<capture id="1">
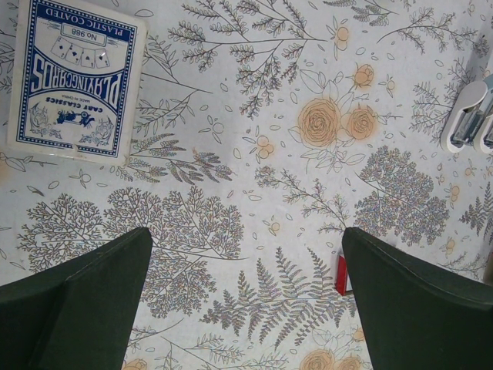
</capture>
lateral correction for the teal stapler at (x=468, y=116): Right by 20.3 centimetres.
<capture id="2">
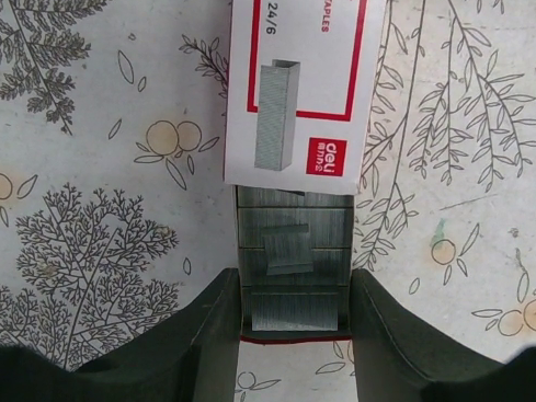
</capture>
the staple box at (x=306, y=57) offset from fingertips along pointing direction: 2.3 centimetres.
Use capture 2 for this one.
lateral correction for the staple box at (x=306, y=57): Right by 0.2 centimetres.
